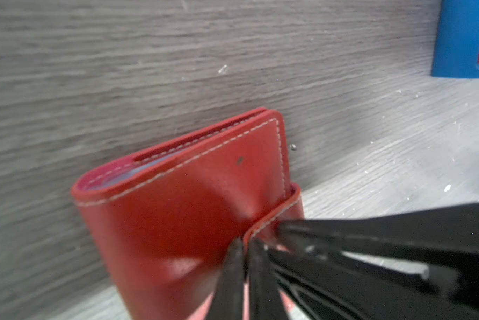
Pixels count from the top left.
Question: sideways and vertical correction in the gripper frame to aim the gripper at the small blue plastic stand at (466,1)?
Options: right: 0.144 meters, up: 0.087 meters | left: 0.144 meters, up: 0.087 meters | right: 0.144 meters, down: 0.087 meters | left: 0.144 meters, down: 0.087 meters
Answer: right: 0.144 meters, up: 0.087 meters

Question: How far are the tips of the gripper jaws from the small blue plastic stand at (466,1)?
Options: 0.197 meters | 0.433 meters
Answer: 0.197 meters

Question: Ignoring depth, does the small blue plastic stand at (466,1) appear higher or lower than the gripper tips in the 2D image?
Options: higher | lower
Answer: higher

